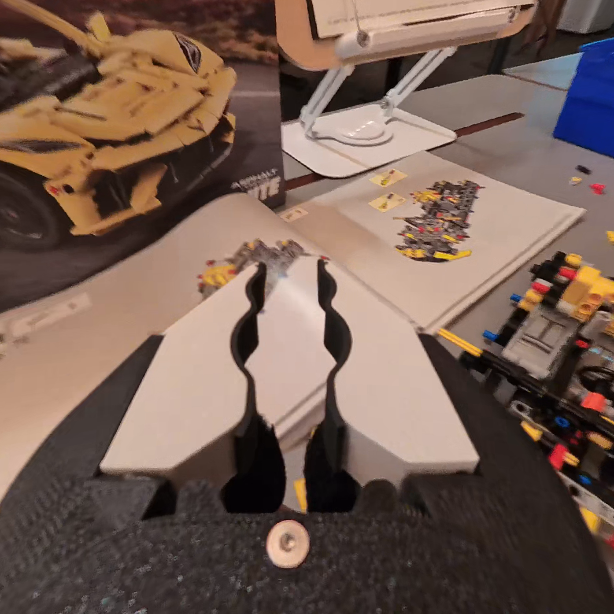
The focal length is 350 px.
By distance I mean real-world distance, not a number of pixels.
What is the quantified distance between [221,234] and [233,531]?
0.247 metres

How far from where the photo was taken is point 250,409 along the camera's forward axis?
7.4cm

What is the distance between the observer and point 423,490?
63mm

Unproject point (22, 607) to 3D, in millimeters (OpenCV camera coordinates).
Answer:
(-37, 39, 46)

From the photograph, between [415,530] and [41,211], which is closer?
[415,530]

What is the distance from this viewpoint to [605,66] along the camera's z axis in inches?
16.00

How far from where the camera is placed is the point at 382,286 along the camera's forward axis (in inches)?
11.05

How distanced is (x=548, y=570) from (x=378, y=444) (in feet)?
0.094

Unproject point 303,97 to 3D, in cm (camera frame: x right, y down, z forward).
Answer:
(-3.0, -135.7, 225.3)

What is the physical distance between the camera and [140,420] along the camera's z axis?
71 mm

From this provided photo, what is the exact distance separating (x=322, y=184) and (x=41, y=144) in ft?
0.866

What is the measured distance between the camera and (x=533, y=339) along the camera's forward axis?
0.223m

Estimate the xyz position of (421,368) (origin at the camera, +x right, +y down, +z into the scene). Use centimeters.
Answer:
(2.7, 1.4, 8.5)

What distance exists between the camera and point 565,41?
3.846m

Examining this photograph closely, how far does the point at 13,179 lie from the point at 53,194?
0.074ft

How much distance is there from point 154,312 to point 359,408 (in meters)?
0.218

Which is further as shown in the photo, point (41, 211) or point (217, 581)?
point (41, 211)

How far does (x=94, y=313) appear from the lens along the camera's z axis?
0.259m

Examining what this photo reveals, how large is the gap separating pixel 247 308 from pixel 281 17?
0.961 feet

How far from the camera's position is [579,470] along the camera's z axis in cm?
18.3
